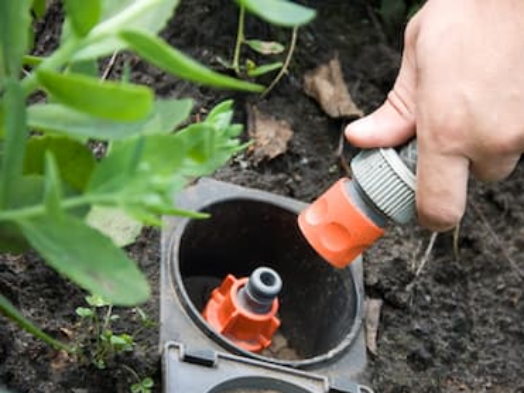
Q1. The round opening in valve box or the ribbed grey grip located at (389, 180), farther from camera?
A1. The round opening in valve box

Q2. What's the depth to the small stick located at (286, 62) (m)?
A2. 0.82 m

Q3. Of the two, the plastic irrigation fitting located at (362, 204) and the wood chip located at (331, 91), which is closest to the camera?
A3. The plastic irrigation fitting

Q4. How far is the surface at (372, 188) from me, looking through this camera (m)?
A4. 0.69 m

